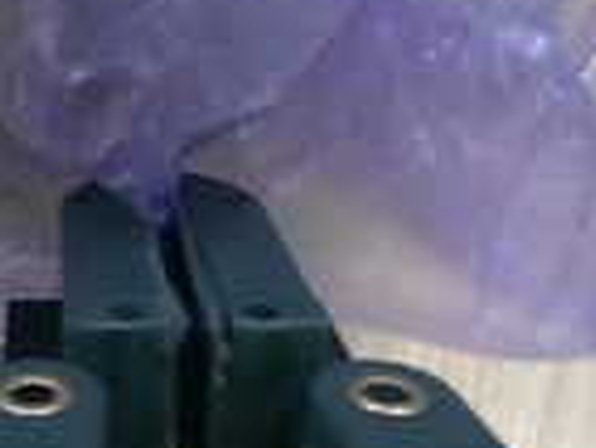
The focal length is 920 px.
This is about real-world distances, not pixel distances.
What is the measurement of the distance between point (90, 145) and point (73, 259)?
0.057 ft

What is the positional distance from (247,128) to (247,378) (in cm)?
4.9

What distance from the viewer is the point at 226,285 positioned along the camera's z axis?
8.9 cm

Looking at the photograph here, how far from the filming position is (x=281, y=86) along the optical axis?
110 millimetres

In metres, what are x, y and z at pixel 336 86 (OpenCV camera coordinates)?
(0.004, -0.018, 0.127)

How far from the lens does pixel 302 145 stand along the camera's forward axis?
13.2 cm

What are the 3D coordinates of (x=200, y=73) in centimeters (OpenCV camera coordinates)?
(-1.1, -1.7, 10.2)

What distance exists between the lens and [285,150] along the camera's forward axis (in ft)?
0.43

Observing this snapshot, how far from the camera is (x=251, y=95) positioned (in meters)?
0.11

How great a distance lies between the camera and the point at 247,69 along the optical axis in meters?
0.10

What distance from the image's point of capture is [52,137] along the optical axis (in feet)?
0.33

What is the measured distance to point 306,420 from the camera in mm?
78
